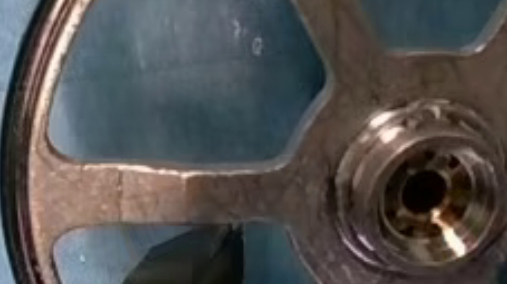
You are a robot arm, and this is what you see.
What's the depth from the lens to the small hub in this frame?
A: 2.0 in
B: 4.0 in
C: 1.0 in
B
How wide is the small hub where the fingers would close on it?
0.7 in
